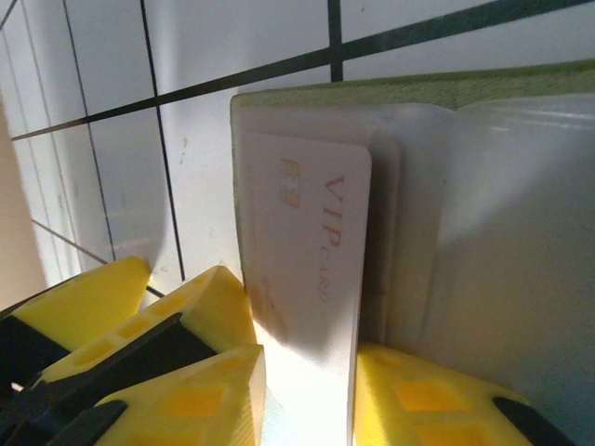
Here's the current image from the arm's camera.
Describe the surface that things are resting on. White surface with dark grid lines
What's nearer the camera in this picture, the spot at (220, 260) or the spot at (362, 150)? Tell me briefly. Should be the spot at (362, 150).
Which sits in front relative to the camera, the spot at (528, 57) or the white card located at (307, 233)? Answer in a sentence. The spot at (528, 57) is nearer.
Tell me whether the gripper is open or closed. Closed on a card
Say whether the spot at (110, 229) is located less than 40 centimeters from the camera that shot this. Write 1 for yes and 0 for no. 1
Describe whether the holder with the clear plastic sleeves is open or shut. The holder is lying open.
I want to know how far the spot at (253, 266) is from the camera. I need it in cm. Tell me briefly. Roughly 12.1 centimeters.
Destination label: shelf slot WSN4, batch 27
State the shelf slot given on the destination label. WSN4
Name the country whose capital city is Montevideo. Montevideo is the capital of Uruguay.
